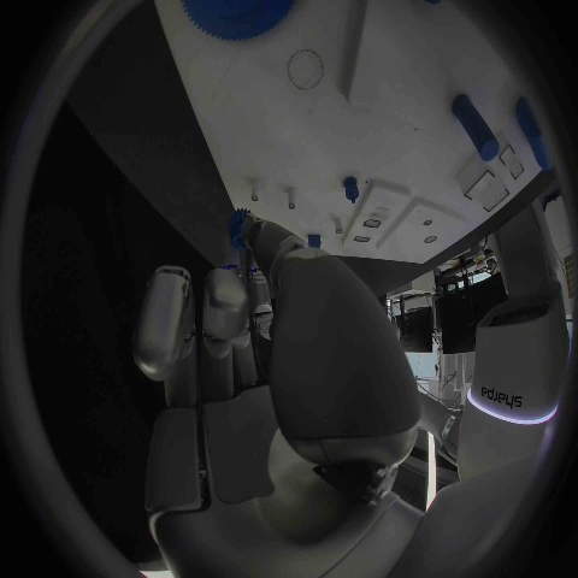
### For the spot at pixel x=284, y=124 and the spot at pixel x=323, y=172, which is farther from the camera?
A: the spot at pixel x=284, y=124 B: the spot at pixel x=323, y=172
B

### How far is the spot at pixel x=381, y=219 from where the picture was taken?
A: 88.7cm B: 18.7cm C: 40.7cm D: 8.6cm
B

### Give me the depth of the spot at pixel x=407, y=305.
A: 106.2cm B: 156.1cm
B

### What's the depth of the spot at pixel x=381, y=141 in this frame?
A: 19.3cm B: 5.5cm C: 2.9cm D: 10.3cm
D

### Please tell me the depth of the spot at pixel x=202, y=151 as seen from the camera.
A: 47.5cm B: 30.3cm C: 19.4cm D: 12.4cm
D

### Estimate how far the spot at pixel x=381, y=141 lies from the spot at pixel x=370, y=188 in the physical scene.
A: 10.2cm B: 4.8cm
B

### The spot at pixel x=370, y=188: less than 20cm from camera?
A: Yes B: No
A

